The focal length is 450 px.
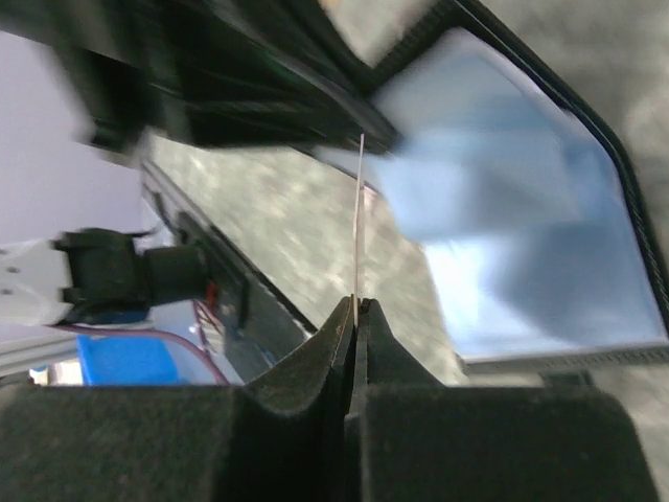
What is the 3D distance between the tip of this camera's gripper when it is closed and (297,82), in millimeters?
78

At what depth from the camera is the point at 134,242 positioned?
0.473m

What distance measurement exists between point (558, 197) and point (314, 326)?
0.229m

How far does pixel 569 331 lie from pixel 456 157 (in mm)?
79

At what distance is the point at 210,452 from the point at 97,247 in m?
0.455

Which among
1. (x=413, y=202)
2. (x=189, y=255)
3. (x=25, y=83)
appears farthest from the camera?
(x=25, y=83)

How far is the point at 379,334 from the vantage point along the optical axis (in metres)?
0.106

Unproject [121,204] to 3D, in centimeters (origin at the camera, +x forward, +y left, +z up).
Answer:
(73.8, 32.9, 7.3)

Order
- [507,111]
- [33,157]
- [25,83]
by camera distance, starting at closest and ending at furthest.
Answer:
[507,111] < [25,83] < [33,157]

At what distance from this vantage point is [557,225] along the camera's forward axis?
0.161 meters

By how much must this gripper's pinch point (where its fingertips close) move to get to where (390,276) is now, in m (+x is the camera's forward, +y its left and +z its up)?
(0.115, -0.025, 0.003)

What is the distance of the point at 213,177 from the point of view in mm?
487

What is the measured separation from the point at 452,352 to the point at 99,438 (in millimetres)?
217

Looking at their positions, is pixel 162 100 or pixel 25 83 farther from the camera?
pixel 25 83

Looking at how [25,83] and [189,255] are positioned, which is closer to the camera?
[189,255]

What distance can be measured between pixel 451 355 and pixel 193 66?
0.175 metres

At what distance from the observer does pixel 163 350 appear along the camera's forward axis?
0.716m

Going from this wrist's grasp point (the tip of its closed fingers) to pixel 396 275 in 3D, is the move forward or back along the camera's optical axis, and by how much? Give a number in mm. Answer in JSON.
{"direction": "forward", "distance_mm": 111}

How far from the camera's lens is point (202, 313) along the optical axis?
21.96 inches

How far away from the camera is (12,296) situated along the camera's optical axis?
380mm

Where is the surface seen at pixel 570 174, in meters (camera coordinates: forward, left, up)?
(0.153, -0.084, 0.027)

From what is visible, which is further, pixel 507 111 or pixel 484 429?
pixel 507 111

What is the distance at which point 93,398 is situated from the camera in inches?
1.36

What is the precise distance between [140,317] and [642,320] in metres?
0.434

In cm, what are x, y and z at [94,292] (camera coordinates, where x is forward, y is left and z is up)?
(41.7, 20.9, -3.6)

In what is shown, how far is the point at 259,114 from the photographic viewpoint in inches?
6.63

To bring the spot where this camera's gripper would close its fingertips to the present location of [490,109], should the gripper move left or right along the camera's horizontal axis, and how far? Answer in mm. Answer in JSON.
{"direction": "right", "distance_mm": 45}
